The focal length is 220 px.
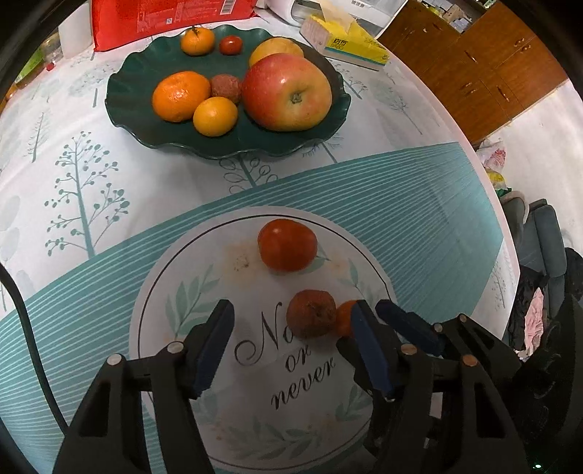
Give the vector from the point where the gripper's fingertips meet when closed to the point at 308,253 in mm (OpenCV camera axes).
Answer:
(11, -31, 3)

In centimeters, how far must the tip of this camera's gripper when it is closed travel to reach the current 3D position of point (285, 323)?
1.8

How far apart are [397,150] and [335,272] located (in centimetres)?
18.3

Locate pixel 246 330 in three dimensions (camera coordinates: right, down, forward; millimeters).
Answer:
(-27, 52, 131)

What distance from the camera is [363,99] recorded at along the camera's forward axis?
0.244m

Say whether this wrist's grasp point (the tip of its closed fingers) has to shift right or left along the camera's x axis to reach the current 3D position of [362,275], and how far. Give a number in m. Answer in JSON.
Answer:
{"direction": "right", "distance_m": 0.057}

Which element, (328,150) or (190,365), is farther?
(328,150)

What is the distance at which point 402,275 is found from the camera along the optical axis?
0.601 feet

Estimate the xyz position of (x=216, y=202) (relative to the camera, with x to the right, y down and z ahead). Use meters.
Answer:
(-0.050, -0.030, 0.146)

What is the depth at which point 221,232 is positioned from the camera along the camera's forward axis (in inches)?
5.59

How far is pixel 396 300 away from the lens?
0.573 ft

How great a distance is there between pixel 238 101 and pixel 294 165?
0.240 ft

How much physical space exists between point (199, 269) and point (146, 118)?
0.125m

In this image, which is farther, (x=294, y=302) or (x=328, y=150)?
(x=328, y=150)

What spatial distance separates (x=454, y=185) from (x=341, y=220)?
0.807ft

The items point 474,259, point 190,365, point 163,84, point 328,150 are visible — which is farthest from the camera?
point 474,259

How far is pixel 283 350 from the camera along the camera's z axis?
13.5 centimetres

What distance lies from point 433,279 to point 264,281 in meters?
0.175

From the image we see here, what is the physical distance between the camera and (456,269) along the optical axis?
0.715 ft

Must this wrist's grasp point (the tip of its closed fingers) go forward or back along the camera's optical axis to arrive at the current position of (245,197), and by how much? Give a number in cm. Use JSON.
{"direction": "forward", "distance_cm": 2.3}

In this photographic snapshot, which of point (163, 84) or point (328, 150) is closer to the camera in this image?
point (163, 84)

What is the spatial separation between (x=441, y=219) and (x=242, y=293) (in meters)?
0.242

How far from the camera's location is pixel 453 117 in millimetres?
1154

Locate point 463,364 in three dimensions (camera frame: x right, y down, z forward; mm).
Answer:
(70, 47, 60)

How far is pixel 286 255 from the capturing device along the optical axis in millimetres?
128

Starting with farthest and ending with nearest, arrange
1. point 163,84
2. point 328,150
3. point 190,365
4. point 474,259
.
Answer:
point 474,259 → point 328,150 → point 163,84 → point 190,365

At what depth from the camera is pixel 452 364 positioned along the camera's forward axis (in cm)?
6.5
